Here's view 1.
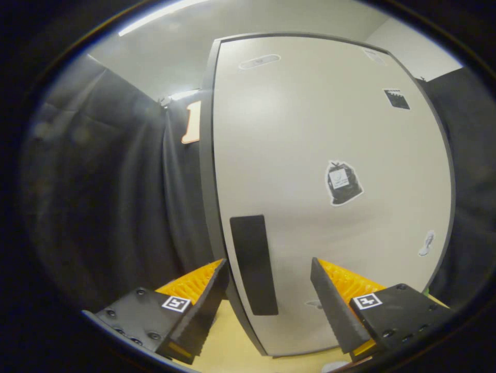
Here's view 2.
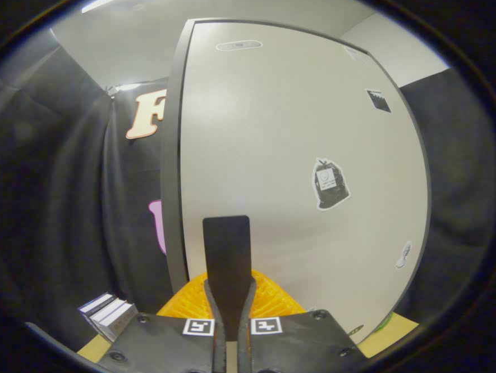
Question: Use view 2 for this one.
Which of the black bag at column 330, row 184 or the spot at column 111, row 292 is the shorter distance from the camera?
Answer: black bag at column 330, row 184

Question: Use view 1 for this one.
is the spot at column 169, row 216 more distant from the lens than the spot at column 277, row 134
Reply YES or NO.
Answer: YES.

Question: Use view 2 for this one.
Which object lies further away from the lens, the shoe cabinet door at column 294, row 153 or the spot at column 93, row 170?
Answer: spot at column 93, row 170

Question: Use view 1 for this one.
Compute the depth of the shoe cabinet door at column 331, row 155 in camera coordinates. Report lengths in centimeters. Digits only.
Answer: 15.4

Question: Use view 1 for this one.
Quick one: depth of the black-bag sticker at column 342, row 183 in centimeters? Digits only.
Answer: 15.0

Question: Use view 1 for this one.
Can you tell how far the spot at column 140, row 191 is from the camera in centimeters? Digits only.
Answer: 72.7

